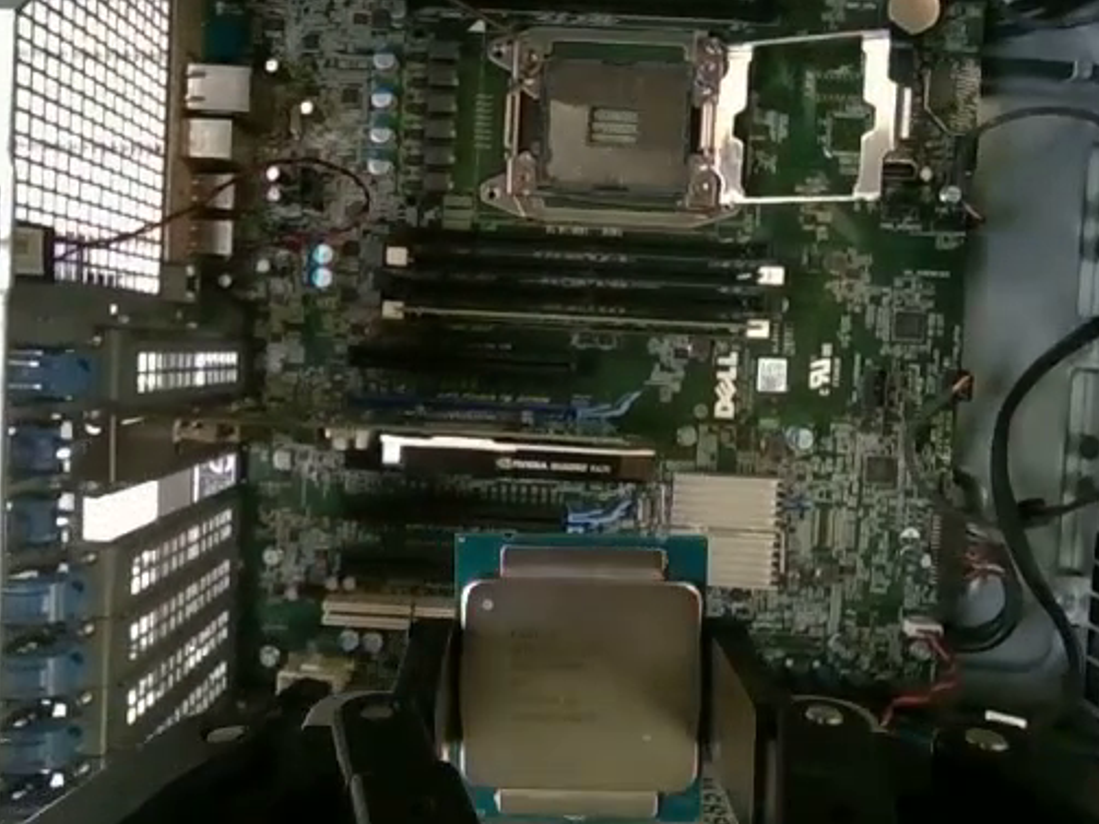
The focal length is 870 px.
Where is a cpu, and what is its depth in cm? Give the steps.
Location: (577, 678)
Edge pixels: (570, 822), (573, 538)
Apparent size = sqrt((573 - 570)^2 + (822 - 538)^2) = 284 px
Actual size: about 5.1 cm
Depth = focal length * actual size / apparent size = 870 * 5.1 / 284 = 15.6 cm
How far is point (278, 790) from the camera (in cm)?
10.1
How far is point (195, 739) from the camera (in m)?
0.10
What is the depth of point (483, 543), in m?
0.16
